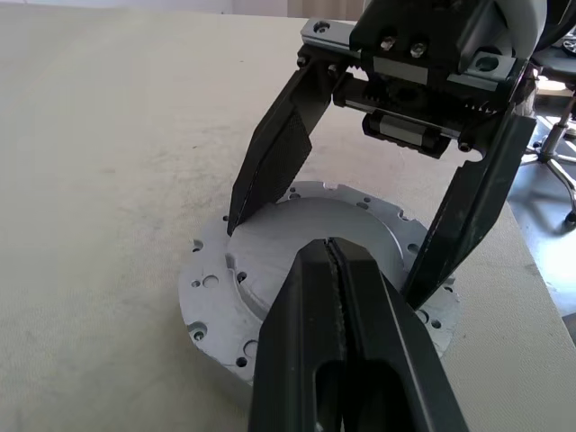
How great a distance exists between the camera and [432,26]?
10.3 cm

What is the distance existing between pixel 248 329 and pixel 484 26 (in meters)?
0.114

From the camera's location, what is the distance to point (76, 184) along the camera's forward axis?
20.8 centimetres

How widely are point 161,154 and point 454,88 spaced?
180 millimetres

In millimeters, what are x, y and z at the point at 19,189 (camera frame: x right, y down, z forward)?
(-155, -16, 204)

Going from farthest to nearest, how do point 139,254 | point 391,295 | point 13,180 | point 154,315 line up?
1. point 13,180
2. point 139,254
3. point 154,315
4. point 391,295

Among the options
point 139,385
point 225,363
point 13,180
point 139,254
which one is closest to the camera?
point 225,363

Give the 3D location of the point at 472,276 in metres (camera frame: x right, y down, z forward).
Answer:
(0.085, 0.028, 0.164)

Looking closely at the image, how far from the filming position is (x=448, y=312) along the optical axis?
109mm

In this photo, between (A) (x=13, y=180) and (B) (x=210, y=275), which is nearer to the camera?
(B) (x=210, y=275)

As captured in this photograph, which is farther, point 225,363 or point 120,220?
point 120,220

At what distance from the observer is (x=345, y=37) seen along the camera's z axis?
12.3 centimetres

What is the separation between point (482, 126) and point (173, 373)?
0.137 meters

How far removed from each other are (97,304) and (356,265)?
0.122 meters

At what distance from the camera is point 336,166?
224mm

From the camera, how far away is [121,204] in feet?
0.644

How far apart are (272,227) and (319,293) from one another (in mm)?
63

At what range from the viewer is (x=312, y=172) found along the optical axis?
0.219 meters

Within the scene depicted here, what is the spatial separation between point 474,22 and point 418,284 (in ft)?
0.251

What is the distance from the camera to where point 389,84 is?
135 millimetres

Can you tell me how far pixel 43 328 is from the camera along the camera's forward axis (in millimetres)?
141

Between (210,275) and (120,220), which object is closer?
(210,275)

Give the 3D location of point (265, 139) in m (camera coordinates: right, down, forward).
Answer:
(-0.008, -0.028, 0.131)
